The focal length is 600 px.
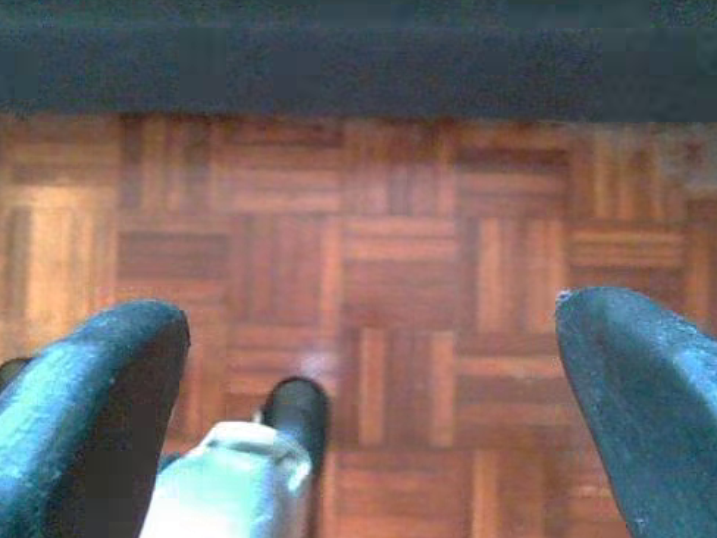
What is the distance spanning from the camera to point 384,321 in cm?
66.6

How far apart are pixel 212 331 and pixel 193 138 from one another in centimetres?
22.4

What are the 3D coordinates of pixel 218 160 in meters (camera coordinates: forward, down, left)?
(0.679, -0.124, 0.163)

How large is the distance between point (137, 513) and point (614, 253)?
67.2 centimetres

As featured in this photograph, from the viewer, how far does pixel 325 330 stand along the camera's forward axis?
669mm

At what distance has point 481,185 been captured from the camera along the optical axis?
2.197 feet

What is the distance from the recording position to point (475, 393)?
653mm

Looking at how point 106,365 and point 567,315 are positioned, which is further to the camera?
point 567,315

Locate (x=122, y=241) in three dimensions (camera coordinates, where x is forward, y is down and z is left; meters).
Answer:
(0.688, -0.031, 0.278)

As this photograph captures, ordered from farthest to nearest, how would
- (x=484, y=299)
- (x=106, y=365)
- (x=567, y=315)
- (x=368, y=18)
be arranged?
1. (x=484, y=299)
2. (x=368, y=18)
3. (x=567, y=315)
4. (x=106, y=365)

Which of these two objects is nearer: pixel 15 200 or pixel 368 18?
pixel 368 18

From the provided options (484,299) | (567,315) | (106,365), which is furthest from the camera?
(484,299)

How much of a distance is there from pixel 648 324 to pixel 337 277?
0.598 meters

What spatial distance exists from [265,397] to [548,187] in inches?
15.97

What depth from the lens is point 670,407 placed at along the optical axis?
0.070 m

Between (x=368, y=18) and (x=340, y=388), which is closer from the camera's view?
(x=368, y=18)

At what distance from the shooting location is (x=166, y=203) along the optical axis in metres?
0.685

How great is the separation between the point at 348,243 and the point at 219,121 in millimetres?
207

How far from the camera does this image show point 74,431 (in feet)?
0.203

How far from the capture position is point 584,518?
0.638 meters

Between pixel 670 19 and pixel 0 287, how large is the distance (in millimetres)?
736

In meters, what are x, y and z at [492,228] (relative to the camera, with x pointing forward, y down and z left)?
(0.667, -0.045, -0.152)

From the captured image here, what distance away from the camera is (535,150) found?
0.669 metres
